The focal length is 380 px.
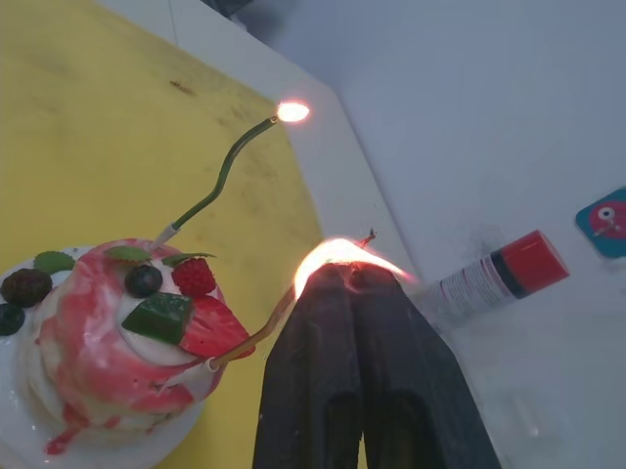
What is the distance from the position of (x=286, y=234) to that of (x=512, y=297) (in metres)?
0.274

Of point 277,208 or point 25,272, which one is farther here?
point 277,208

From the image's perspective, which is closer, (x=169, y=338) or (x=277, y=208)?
(x=169, y=338)

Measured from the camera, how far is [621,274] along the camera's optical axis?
449 mm

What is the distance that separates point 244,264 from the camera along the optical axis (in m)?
0.327

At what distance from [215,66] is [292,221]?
25.2 cm

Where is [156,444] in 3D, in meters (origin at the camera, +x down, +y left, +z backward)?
(0.105, 0.077, -0.185)

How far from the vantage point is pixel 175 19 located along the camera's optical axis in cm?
50.5

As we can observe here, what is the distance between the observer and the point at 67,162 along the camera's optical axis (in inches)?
10.12

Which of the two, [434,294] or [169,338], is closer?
[169,338]

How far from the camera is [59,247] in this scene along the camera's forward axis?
22.0 centimetres

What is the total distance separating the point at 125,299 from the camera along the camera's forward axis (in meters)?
0.154

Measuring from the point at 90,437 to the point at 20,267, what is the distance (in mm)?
92

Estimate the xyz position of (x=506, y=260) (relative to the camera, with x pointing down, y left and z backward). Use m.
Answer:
(0.036, -0.226, -0.442)

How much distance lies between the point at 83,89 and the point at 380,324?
334 mm

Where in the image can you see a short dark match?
[368, 236]

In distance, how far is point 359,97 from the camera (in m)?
0.786

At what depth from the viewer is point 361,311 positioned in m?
0.075
